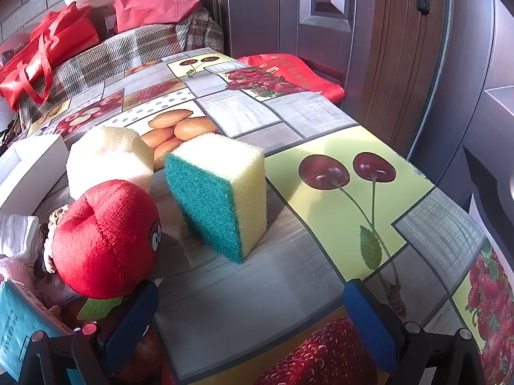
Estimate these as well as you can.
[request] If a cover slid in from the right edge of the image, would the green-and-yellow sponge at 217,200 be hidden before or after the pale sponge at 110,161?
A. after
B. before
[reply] B.
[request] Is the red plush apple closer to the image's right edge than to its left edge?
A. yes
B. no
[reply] B.
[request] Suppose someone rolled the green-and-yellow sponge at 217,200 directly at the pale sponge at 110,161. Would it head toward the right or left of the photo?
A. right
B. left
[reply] B.
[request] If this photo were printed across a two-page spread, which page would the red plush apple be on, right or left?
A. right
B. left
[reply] B.
